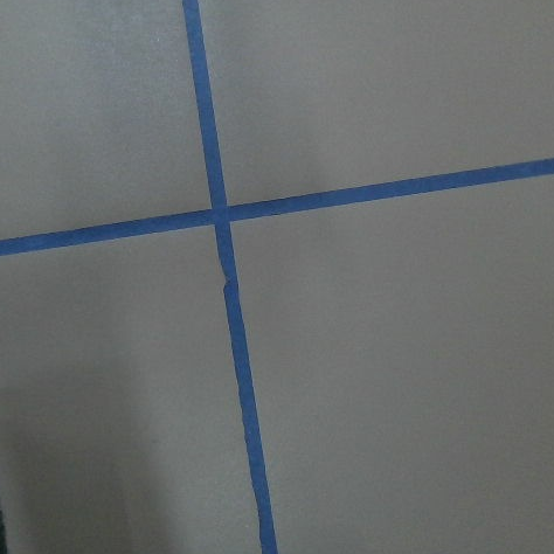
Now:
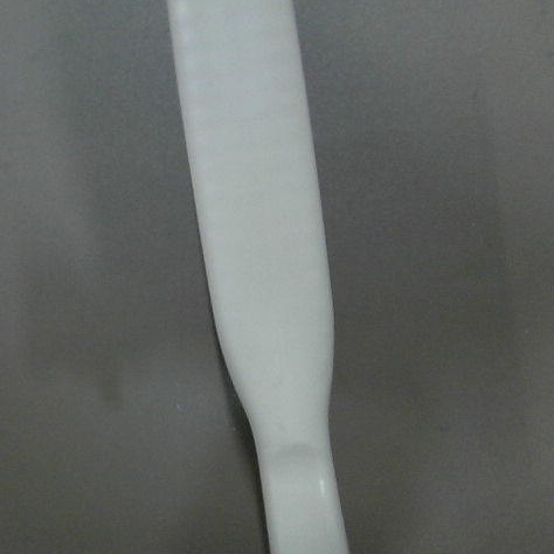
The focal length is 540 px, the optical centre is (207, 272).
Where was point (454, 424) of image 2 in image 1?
out of view
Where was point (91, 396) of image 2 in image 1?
out of view
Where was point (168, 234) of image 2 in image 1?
out of view
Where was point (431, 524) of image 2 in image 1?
out of view
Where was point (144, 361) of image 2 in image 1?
out of view
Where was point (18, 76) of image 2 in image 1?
out of view
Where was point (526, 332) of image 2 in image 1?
out of view
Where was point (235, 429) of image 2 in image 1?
out of view
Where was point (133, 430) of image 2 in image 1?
out of view
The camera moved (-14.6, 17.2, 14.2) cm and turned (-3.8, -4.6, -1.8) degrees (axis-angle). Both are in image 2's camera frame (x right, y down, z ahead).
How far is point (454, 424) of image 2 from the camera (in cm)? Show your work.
Match in image 1: out of view, so can't triangulate
Depth ~ 22.7 cm
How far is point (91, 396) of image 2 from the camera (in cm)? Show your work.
Match in image 1: out of view, so can't triangulate
Depth ~ 23.8 cm
